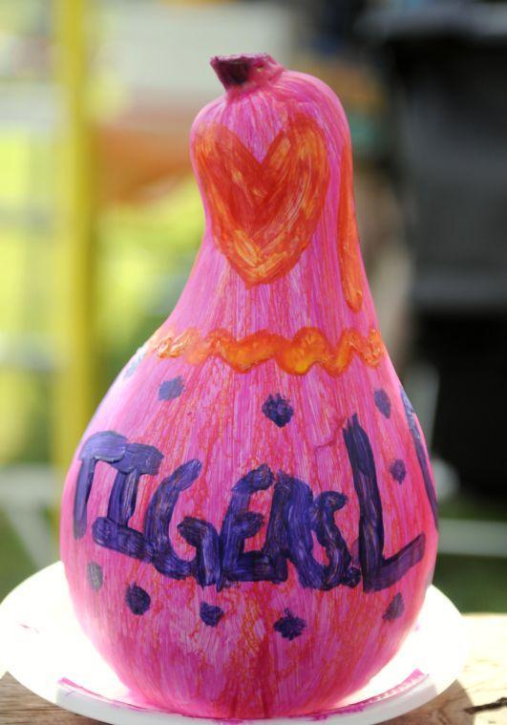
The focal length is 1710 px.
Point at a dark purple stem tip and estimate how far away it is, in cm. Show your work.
Position in the image: (244, 69)
Edge pixels: (214, 70), (282, 68)
Size in the image = sqrt((282 - 214)^2 + (70 - 68)^2) = 68 px
Actual size: about 3.1 cm
Depth = focal length * actual size / size in the image = 1710 * 3.1 / 68 = 78.0 cm
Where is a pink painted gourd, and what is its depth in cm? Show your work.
Position in the image: (257, 441)
Edge pixels: (233, 714), (285, 74)
Size in the image = sqrt((285 - 233)^2 + (714 - 74)^2) = 642 px
Actual size: about 29.1 cm
Depth = focal length * actual size / size in the image = 1710 * 29.1 / 642 = 77.5 cm
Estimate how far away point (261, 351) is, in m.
0.776
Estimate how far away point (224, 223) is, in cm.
78.6
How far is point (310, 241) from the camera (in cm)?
78.2
